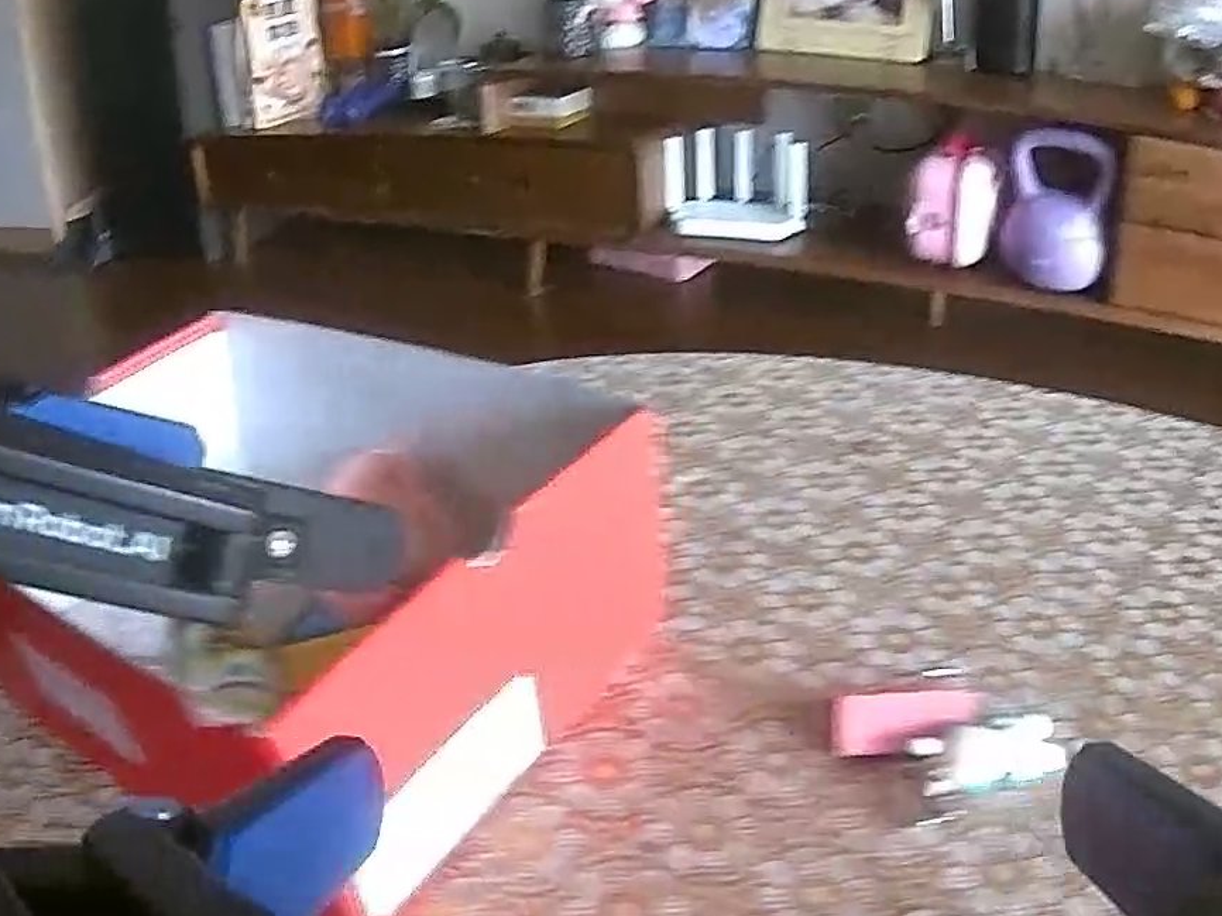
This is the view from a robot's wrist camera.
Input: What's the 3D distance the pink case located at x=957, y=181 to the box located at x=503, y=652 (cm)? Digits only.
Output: 147.4
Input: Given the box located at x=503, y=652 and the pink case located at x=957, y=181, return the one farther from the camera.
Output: pink case
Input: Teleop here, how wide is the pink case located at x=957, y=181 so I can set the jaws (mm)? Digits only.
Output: 148
